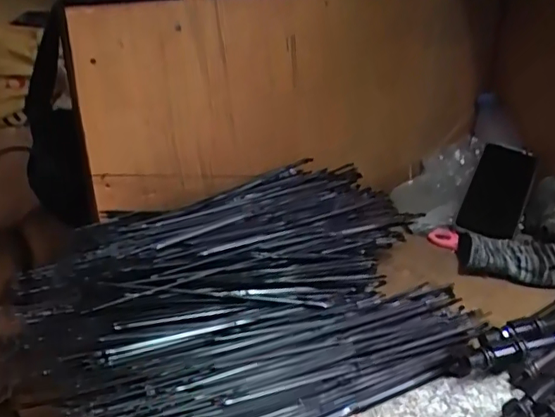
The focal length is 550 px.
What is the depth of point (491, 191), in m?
0.71
